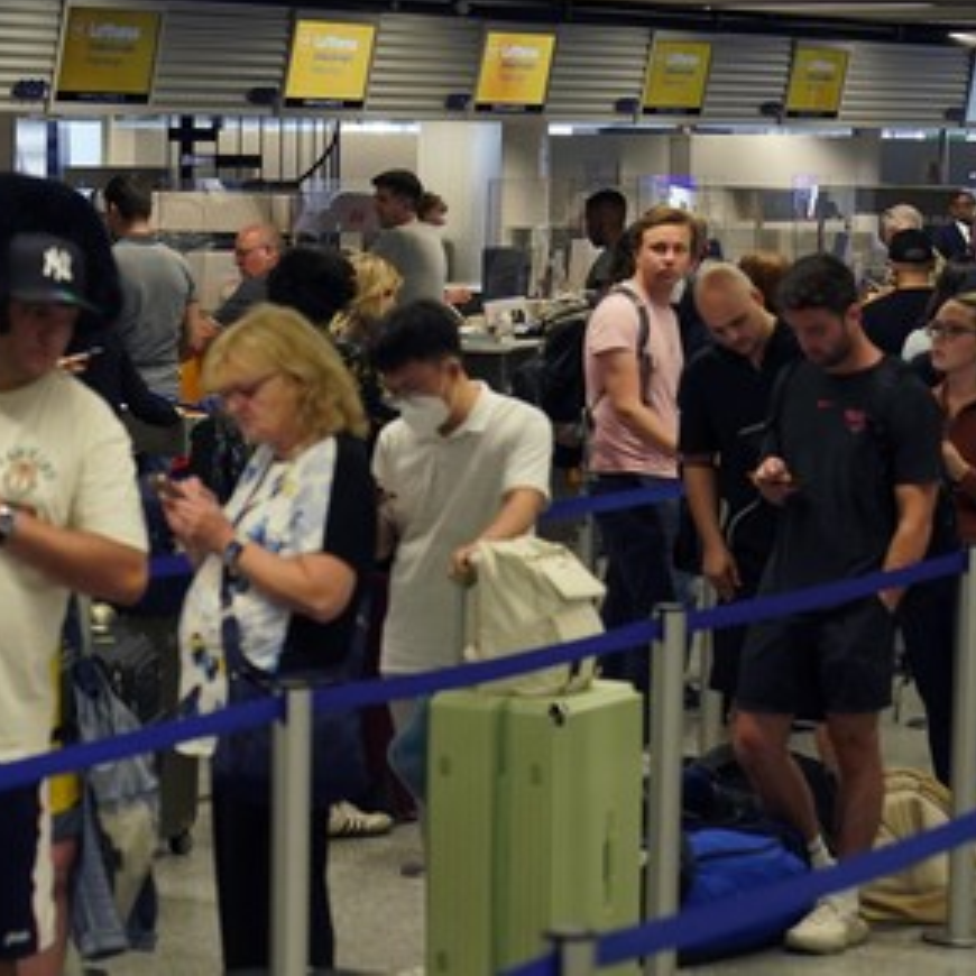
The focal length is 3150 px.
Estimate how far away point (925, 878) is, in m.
7.652
